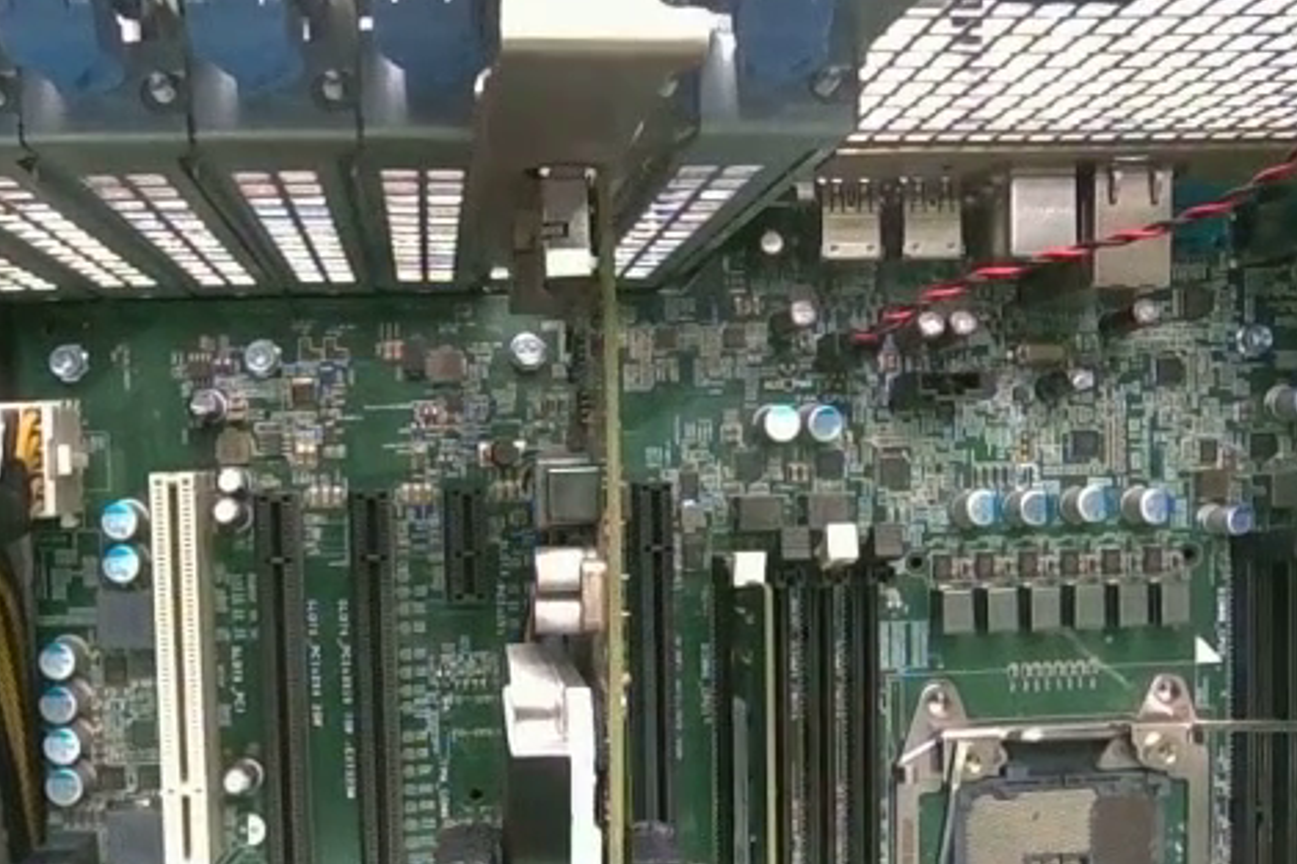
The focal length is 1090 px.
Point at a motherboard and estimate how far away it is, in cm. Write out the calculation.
Pixel: (934, 545)
Edges: (38, 588), (1243, 644)
Span in the image = sqrt((1243 - 38)^2 + (644 - 588)^2) = 1206 px
Real span ≈ 27.9 cm
Distance from the camera = focal length * real span / span in the image = 1090 * 27.9 / 1206 = 25.2 cm
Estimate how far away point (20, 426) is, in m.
0.212
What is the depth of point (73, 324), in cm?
23.8
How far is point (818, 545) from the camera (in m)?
0.236
